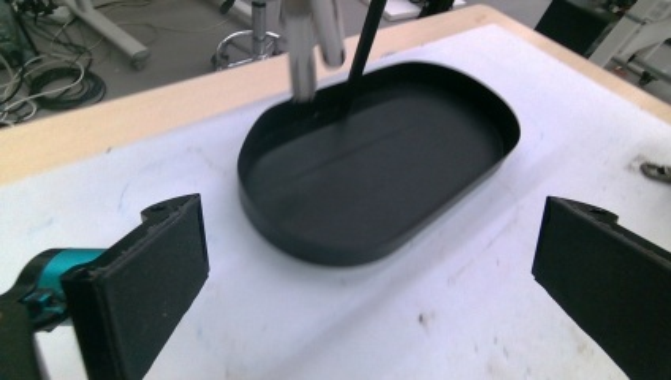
**Which is the more faraway one, the tray @ (372, 173) or the spot at pixel (331, 265)?**
The tray @ (372, 173).

**Going by depth from the camera, is the spot at pixel (57, 160) the nearer one relative to the spot at pixel (486, 92)? Yes or no?**
Yes.

**Tell me how much more distant the spot at pixel (424, 127) is than the spot at pixel (581, 339). Answer in inches.**
4.7 inches.

**How much distance separates the camera from the spot at pixel (398, 116), in inches?**
14.3 inches.

**What distance is the spot at pixel (322, 98) from the camera at, in inches?**
12.9 inches.

**Find the real distance, not the image one, between the spot at pixel (581, 339) and the tray @ (372, 173). Answer in inches.**
7.7 inches.

